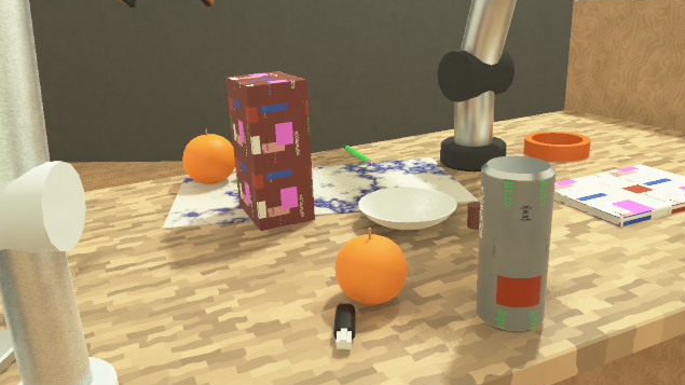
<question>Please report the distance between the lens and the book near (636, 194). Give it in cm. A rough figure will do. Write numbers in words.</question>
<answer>Sixty-nine centimetres</answer>
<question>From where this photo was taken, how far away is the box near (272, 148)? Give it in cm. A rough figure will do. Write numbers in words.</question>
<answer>Sixty-two centimetres</answer>
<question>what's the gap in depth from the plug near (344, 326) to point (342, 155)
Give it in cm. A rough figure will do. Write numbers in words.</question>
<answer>Fifty-one centimetres</answer>
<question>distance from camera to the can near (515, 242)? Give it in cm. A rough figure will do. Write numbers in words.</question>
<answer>Forty-two centimetres</answer>
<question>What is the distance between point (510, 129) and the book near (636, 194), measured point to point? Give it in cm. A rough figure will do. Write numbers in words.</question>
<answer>Thirty-nine centimetres</answer>
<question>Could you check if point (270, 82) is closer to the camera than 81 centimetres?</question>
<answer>Yep</answer>
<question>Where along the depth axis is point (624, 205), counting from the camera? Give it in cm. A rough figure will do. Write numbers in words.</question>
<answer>Sixty-six centimetres</answer>
